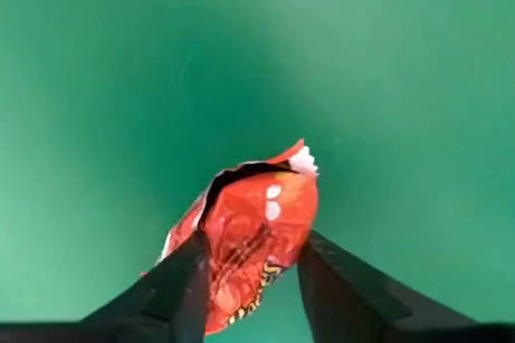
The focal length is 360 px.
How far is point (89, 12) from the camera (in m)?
0.095
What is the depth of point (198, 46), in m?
0.098
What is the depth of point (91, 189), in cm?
11.3
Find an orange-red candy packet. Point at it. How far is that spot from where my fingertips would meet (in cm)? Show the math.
Where the fingertips would meet: pixel (257, 246), depth ≈ 10.9 cm
Orange-red candy packet: pixel (254, 209), depth ≈ 9.5 cm
Forward = object depth - fingertip depth = 9.5 - 10.9 = -1.4 cm
Right of the fingertips ≈ -0.2 cm
Down from the fingertips ≈ -1.2 cm
Total distance = √(forward² + right² + down²) = √((-1.4)² + (-0.2)² + (-1.2)²) = 1.9 cm
